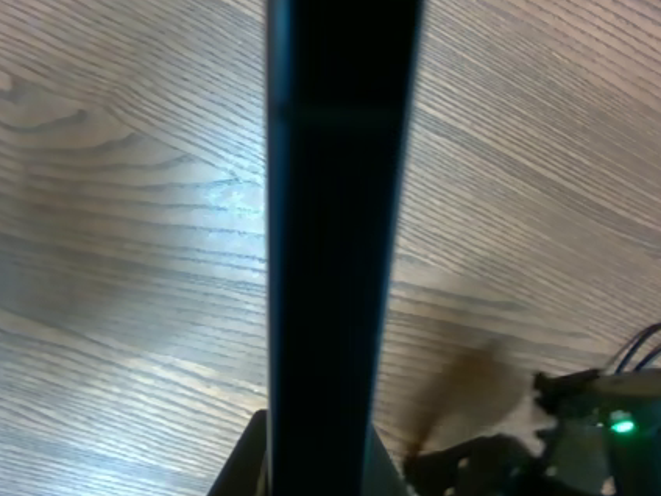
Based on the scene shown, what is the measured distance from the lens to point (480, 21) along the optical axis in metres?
0.35

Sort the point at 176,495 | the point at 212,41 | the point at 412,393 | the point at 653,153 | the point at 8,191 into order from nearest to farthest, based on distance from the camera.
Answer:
1. the point at 8,191
2. the point at 212,41
3. the point at 176,495
4. the point at 412,393
5. the point at 653,153

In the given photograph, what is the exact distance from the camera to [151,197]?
295 millimetres

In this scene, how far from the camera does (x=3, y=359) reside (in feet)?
0.92

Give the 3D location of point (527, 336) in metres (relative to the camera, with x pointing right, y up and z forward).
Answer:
(0.152, -0.068, 0.403)

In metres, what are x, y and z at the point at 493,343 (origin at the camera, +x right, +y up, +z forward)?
(0.123, -0.073, 0.394)

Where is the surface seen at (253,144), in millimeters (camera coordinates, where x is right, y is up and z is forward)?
(-48, 64, 311)

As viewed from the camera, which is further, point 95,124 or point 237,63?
point 237,63

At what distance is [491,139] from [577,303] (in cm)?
15.3

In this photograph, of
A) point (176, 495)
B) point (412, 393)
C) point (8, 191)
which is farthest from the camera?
point (412, 393)

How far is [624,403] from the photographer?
0.23m

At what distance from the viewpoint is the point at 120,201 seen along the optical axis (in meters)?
0.29

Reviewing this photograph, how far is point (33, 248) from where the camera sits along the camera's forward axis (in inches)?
10.89

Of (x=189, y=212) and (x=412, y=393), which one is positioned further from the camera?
(x=412, y=393)

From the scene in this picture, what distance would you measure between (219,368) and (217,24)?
0.21 metres

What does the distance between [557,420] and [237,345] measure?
206 mm

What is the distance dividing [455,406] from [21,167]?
33.7cm

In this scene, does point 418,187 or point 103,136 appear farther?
point 418,187

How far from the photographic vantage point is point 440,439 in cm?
39.0

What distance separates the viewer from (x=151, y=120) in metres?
0.29

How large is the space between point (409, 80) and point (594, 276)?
42.9 cm

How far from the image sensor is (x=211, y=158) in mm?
304

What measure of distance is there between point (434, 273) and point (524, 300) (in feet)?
0.27
